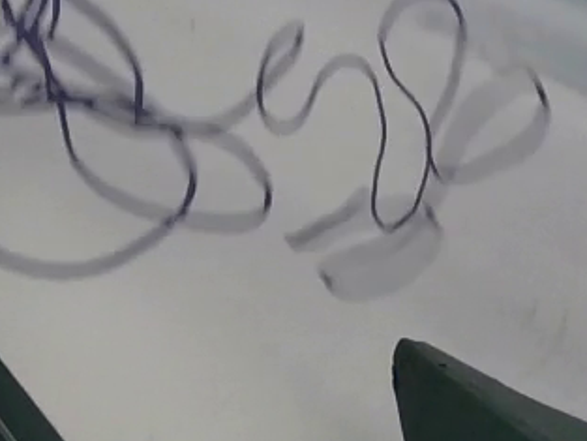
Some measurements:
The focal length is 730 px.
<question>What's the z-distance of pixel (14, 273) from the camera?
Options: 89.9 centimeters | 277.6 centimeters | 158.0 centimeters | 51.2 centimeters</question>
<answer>51.2 centimeters</answer>
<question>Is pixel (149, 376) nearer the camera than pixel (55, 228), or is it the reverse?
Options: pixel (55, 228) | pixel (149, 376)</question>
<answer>pixel (149, 376)</answer>
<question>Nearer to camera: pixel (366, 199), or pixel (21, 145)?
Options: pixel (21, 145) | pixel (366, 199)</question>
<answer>pixel (366, 199)</answer>
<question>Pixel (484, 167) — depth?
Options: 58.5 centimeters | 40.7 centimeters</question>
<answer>40.7 centimeters</answer>
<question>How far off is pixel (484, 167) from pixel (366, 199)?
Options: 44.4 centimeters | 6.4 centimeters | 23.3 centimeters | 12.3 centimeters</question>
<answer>6.4 centimeters</answer>
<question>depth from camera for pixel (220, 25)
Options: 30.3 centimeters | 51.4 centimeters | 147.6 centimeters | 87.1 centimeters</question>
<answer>51.4 centimeters</answer>
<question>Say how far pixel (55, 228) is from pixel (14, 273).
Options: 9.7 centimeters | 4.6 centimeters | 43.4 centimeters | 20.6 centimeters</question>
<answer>4.6 centimeters</answer>
